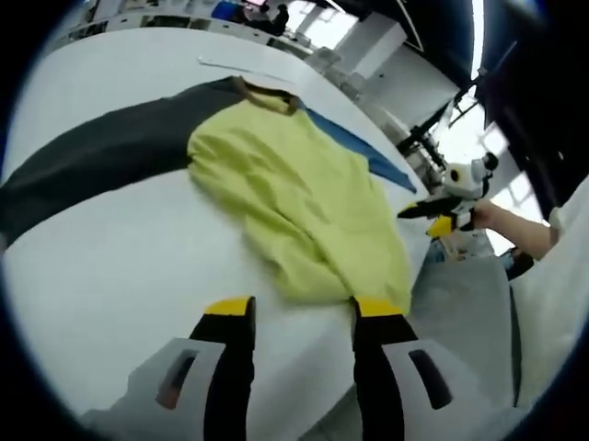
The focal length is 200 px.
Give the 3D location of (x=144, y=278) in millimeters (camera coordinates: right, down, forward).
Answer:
(-103, 41, 92)

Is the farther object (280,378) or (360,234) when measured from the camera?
(360,234)

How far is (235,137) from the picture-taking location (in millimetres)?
188

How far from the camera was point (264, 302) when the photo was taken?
5.25 inches

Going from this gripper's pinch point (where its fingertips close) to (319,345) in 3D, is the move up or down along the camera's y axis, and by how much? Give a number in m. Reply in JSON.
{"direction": "down", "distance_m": 0.057}

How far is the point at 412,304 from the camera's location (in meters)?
0.250

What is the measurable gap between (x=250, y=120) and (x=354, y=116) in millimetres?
527

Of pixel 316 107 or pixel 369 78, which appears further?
pixel 369 78

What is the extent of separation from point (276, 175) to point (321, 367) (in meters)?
0.184

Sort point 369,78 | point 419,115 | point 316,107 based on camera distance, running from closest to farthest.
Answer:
point 316,107 → point 419,115 → point 369,78

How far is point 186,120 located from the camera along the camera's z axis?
17.1 cm

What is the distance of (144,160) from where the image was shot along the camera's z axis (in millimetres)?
124

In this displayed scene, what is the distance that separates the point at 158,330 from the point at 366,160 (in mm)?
368

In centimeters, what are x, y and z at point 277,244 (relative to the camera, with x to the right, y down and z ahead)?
(-1.9, 2.2, 14.7)

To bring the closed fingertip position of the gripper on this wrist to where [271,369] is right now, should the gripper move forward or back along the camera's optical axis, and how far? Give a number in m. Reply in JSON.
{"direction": "back", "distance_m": 0.020}

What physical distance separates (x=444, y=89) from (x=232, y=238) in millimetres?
5094

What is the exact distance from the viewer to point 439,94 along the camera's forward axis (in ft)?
9.597

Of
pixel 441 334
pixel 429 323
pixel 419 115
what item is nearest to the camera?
pixel 441 334

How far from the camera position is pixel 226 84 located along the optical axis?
236 mm

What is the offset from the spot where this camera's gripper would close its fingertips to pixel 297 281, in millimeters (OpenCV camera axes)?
(-1, -4, 9)

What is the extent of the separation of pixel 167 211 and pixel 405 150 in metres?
1.090

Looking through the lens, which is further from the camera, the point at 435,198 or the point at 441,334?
the point at 435,198

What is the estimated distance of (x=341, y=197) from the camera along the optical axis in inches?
9.78

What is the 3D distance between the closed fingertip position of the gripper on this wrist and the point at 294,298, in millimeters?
19

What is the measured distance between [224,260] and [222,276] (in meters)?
0.012

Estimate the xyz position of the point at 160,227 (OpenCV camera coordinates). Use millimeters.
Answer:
(-104, 8, 116)

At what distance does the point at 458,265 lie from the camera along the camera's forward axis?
26.5 centimetres
